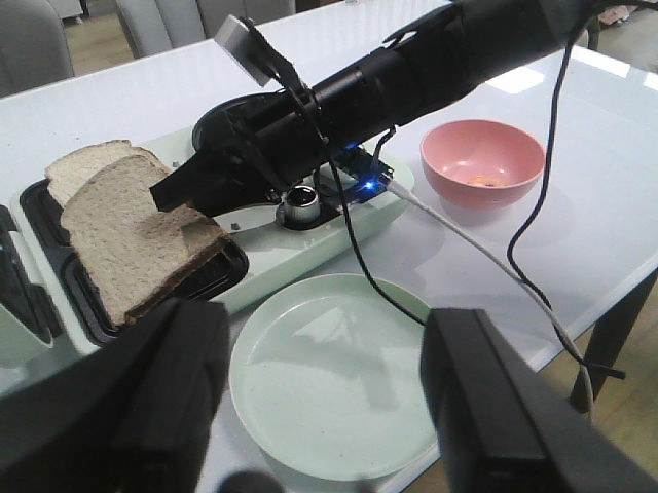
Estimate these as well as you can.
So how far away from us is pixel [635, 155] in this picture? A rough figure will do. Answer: 64 cm
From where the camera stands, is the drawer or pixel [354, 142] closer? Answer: not in view
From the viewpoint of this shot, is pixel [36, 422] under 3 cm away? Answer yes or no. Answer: no
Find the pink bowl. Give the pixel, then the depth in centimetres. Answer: [483, 158], 61 cm
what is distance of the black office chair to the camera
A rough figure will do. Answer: not in frame
